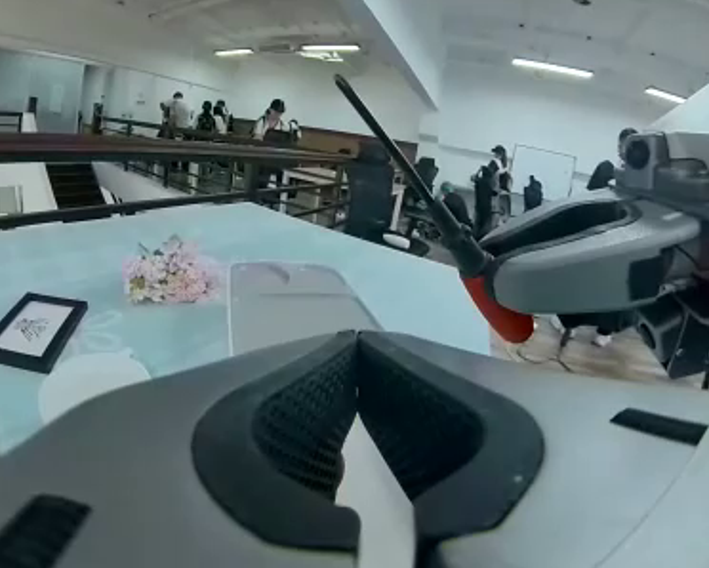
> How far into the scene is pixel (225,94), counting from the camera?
Pixel (225,94) sits about 477 centimetres away.
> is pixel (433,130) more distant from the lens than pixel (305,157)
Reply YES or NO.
YES
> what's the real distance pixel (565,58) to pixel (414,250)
I'd say 493 centimetres.
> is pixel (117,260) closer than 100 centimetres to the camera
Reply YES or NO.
YES
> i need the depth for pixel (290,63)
That's 460 centimetres.
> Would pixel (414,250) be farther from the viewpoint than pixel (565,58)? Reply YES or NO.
NO
